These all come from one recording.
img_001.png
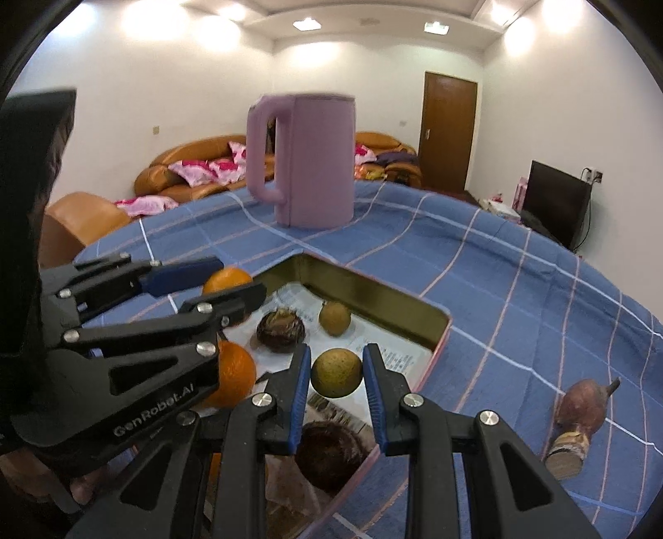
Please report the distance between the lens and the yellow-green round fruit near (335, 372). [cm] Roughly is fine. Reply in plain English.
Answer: It's 11 centimetres away.
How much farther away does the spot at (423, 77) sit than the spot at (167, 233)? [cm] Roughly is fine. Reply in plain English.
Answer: That's about 250 centimetres.
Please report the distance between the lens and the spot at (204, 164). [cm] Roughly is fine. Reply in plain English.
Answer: 204 centimetres from the camera.
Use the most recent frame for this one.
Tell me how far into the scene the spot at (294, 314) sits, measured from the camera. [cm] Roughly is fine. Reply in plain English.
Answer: Around 20 centimetres.
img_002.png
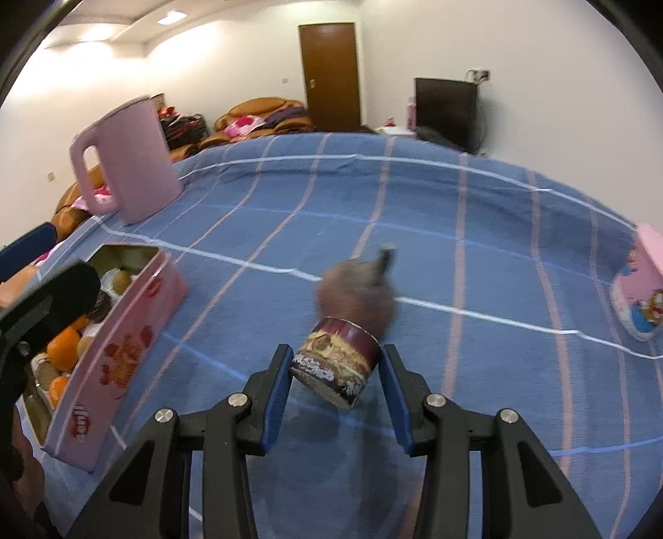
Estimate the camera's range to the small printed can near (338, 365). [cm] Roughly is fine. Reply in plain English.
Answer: The small printed can near (338, 365) sits about 9 centimetres away.
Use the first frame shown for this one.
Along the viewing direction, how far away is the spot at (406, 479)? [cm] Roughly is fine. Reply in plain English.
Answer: Close to 11 centimetres.
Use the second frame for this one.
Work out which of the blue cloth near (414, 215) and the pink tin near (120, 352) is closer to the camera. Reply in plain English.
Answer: It looks like the pink tin is nearer.
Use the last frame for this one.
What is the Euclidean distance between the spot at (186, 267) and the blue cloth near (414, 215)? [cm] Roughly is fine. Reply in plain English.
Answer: Roughly 24 centimetres.
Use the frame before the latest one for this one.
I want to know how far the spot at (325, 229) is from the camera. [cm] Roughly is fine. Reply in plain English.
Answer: Estimated at 39 centimetres.
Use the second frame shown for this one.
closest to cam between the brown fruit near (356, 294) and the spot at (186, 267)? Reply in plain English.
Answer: Looks like the brown fruit near (356, 294).
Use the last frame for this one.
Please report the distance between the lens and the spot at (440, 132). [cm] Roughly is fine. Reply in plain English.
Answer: 138 centimetres, roughly.
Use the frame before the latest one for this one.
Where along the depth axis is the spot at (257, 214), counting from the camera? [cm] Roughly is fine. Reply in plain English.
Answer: Looks like 42 centimetres.
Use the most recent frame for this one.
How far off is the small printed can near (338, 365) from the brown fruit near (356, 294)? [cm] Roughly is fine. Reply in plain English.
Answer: About 5 centimetres apart.
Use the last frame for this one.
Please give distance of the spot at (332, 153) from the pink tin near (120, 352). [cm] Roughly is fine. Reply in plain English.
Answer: 30 centimetres or so.
